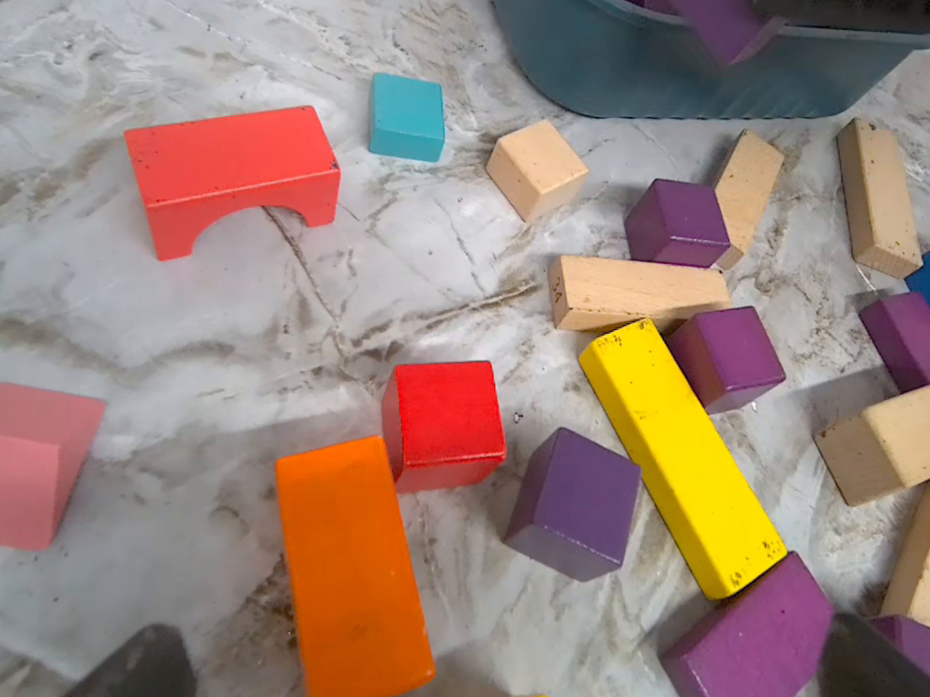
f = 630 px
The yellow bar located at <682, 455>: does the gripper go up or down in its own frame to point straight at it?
down
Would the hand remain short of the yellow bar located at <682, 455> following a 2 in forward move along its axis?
yes
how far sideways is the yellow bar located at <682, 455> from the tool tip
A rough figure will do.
2 in to the right
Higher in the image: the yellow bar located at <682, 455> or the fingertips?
the yellow bar located at <682, 455>
